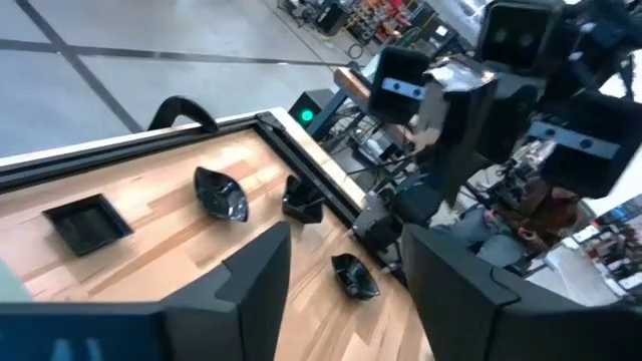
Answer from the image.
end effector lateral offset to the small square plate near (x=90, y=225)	left 26.6 centimetres
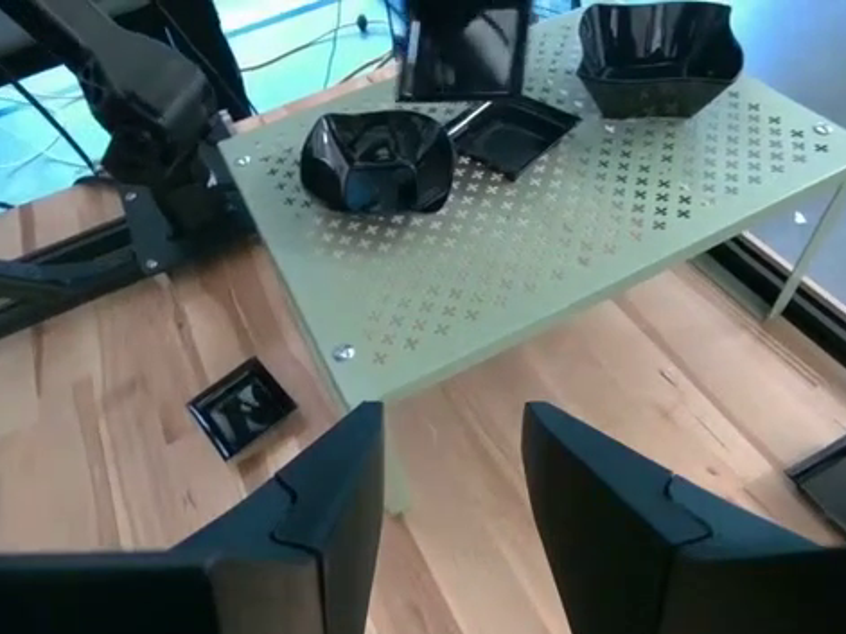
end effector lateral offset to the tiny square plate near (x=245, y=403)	left 13.0 centimetres
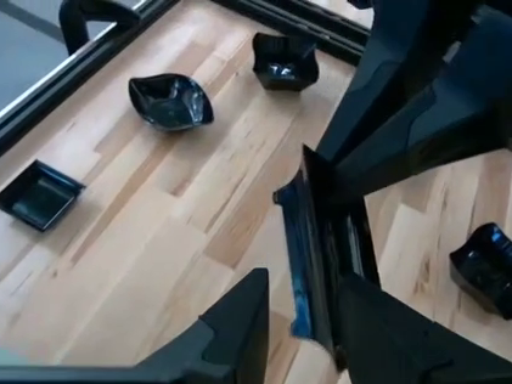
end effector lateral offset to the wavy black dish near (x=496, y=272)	right 22.2 centimetres
